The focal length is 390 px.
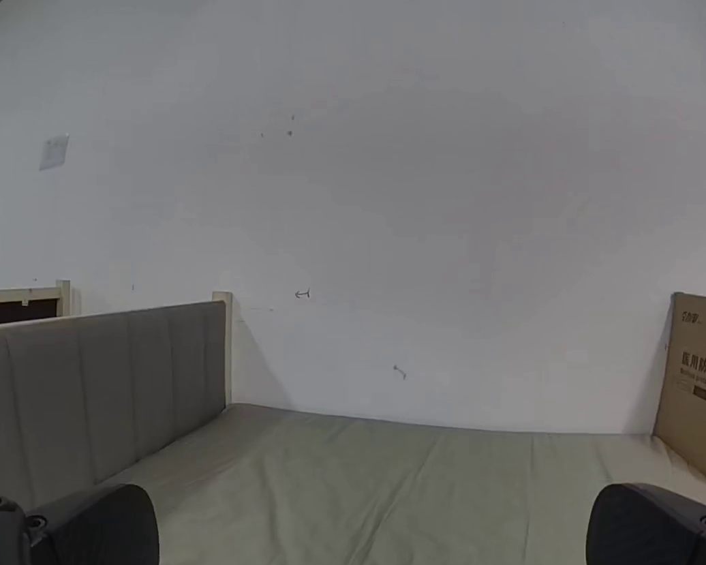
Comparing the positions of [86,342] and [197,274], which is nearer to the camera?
[86,342]

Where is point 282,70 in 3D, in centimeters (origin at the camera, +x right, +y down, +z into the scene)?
(-26.2, -77.6, 127.7)

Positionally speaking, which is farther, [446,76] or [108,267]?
[108,267]

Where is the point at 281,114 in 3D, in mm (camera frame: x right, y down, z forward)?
(-252, -590, 1275)

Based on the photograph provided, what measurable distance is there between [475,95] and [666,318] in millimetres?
992

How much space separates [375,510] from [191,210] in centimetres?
116.3

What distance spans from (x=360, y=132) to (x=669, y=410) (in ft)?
4.577

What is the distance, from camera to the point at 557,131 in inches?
43.12

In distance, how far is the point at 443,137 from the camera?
3.841 feet

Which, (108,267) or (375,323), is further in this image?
(108,267)

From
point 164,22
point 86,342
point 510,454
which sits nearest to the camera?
point 86,342

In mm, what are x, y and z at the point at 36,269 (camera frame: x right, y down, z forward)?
(-1572, -91, 1518)

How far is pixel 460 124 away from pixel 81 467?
1373 mm

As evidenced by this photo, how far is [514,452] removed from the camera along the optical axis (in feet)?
3.107

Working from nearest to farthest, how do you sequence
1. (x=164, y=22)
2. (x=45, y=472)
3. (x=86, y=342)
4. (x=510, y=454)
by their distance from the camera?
(x=45, y=472), (x=86, y=342), (x=510, y=454), (x=164, y=22)

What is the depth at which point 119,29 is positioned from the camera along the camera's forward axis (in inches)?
56.77

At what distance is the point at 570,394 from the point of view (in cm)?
109.5

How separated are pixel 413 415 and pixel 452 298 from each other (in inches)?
15.65

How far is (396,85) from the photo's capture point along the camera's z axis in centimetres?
119.8

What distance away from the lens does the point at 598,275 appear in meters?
1.077

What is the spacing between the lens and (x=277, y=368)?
1.281m

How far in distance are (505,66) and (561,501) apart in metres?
1.298

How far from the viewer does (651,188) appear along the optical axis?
1.028m
